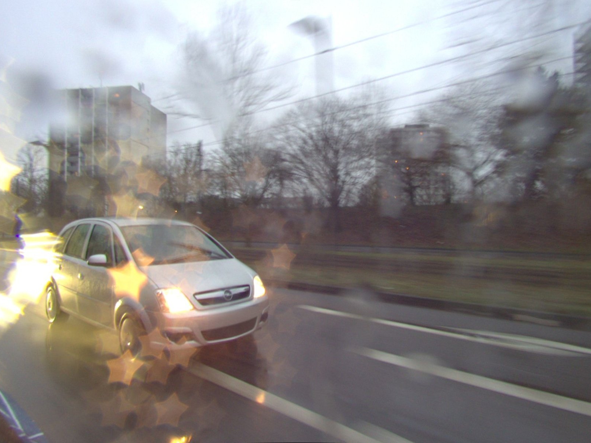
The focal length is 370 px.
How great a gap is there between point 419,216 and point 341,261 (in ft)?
75.7

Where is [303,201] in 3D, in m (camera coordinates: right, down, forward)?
(1.01, -2.60, 48.62)

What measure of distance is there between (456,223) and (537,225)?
5.76 metres

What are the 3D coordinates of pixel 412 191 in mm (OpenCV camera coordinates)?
(13084, -3327, 41087)

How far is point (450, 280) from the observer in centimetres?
818

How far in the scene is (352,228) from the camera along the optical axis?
35.9 metres

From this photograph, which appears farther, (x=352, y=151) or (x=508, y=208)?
(x=352, y=151)

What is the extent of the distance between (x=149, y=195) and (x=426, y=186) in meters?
42.5

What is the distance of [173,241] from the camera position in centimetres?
602

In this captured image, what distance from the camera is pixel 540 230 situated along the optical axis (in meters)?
26.2

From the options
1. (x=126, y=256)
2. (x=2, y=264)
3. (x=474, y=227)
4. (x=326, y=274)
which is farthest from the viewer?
(x=474, y=227)

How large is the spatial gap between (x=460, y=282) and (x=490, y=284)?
59 centimetres

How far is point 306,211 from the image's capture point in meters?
43.8

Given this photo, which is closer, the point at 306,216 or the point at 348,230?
the point at 348,230

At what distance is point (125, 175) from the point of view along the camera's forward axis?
128ft

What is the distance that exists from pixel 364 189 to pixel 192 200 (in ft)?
76.7

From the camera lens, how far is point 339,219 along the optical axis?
118ft

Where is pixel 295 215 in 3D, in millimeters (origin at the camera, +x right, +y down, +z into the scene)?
(-6, -667, 43667)

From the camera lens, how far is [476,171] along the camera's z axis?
28.3m

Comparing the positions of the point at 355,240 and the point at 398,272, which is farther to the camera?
the point at 355,240

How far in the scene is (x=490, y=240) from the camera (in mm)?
26670

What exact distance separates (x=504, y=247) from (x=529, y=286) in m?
18.1

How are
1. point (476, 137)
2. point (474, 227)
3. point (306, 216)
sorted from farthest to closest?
point (306, 216) → point (474, 227) → point (476, 137)
